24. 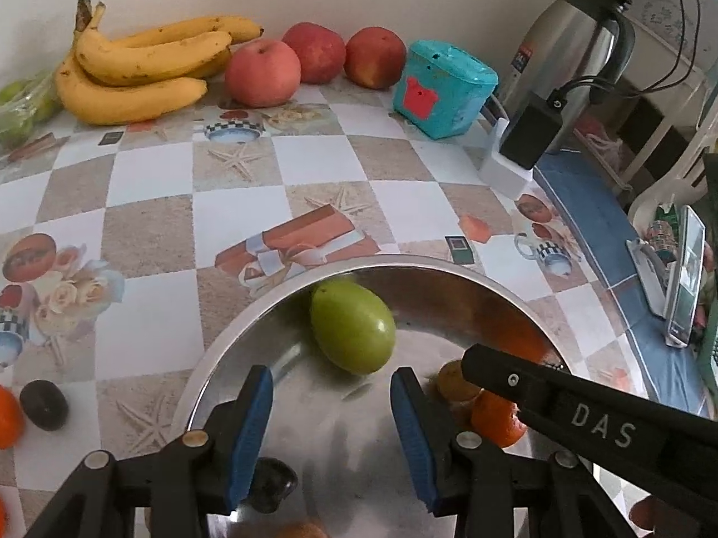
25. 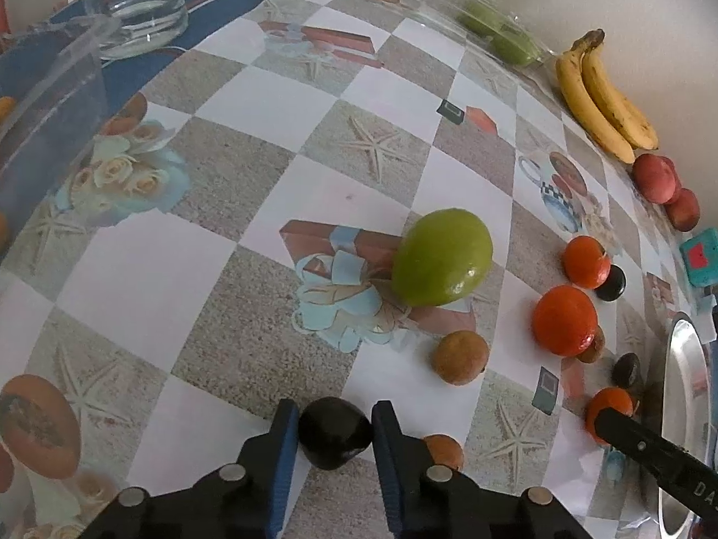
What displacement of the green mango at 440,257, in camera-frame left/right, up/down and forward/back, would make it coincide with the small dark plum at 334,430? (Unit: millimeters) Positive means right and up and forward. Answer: (-43, -63, -17)
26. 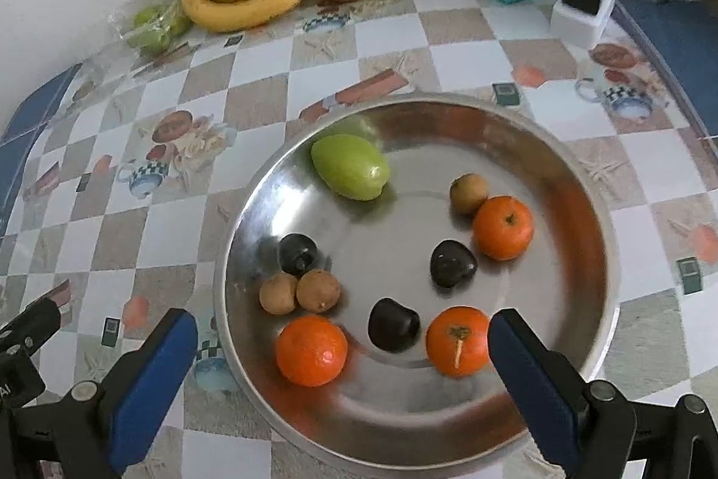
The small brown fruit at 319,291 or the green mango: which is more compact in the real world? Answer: small brown fruit
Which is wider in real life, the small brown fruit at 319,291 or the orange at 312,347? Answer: orange
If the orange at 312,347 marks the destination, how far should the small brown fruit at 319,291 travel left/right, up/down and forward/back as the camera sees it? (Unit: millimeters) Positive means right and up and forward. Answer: (-2, -24, -27)
